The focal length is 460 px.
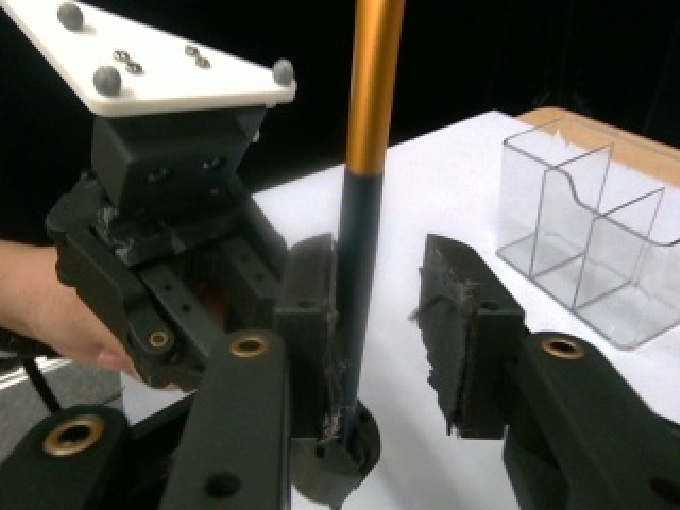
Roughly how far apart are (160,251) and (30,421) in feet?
4.213

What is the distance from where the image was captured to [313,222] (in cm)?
46.2

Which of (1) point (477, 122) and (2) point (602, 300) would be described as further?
(1) point (477, 122)

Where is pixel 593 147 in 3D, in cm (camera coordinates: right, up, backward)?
(17.6, 7.4, -32.1)

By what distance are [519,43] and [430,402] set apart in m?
1.562

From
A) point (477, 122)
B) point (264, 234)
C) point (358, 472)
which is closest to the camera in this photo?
point (358, 472)

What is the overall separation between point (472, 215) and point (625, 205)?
0.154m

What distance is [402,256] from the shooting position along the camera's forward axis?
0.400m

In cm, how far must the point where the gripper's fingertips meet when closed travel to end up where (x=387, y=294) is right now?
25.7

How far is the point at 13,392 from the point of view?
4.027 ft

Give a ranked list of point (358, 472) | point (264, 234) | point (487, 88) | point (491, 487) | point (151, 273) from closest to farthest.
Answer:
point (358, 472), point (151, 273), point (264, 234), point (491, 487), point (487, 88)

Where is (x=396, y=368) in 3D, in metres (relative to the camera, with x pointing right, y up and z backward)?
(0.038, -0.076, -0.310)

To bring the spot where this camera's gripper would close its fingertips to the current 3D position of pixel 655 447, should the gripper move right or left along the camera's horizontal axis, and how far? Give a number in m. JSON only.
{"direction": "right", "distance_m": 0.027}

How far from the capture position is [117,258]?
15.0 cm

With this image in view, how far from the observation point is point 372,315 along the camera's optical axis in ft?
1.152

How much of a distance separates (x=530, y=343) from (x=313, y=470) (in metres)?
0.080

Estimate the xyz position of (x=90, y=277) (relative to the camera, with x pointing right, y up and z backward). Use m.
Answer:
(-0.082, -0.007, -0.150)

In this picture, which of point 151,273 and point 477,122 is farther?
point 477,122

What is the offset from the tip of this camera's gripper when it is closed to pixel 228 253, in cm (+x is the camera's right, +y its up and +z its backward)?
(-4.8, 0.7, -5.6)

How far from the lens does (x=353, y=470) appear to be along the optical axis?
0.126m

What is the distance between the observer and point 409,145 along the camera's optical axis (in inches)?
22.21

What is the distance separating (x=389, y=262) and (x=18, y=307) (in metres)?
0.267

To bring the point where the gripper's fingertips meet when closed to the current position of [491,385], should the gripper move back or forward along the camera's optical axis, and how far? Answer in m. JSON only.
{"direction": "back", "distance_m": 0.037}

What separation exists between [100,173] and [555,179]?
0.255 metres

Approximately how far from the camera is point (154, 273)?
0.157 meters

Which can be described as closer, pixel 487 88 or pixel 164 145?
pixel 164 145

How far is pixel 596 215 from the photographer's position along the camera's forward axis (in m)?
0.272
